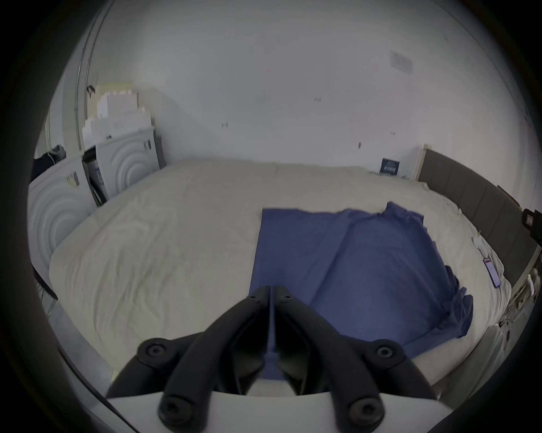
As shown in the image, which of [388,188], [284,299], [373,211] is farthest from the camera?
[388,188]

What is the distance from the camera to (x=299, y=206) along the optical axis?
0.531m

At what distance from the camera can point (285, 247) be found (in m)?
0.373

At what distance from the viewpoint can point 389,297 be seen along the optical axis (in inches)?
9.87

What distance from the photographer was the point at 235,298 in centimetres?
26.6

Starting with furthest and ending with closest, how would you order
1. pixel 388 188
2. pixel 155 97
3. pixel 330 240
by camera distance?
pixel 155 97 > pixel 388 188 > pixel 330 240

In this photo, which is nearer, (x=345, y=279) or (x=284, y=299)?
(x=284, y=299)

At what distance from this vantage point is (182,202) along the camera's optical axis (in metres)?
0.539

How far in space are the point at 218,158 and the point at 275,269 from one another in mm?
1058

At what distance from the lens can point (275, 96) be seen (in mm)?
875

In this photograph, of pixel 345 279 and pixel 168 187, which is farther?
pixel 168 187

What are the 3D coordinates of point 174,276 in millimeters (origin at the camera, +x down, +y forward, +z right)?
(129, 288, -208)

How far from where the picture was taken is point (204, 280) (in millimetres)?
292

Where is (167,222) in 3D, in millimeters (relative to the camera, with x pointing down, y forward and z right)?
(18, 437, -328)

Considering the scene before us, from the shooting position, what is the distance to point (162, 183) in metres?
0.707

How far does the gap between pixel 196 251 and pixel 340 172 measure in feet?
2.917

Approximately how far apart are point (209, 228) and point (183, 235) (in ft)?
0.261

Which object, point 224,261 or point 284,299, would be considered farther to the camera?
point 224,261

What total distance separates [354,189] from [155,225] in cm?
81.3

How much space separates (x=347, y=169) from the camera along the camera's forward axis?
37.92 inches

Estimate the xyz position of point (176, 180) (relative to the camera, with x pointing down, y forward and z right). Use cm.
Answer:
(-18.9, 73.0, -49.8)

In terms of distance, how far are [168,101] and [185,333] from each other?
1505 mm

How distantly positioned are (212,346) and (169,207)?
1.918 feet
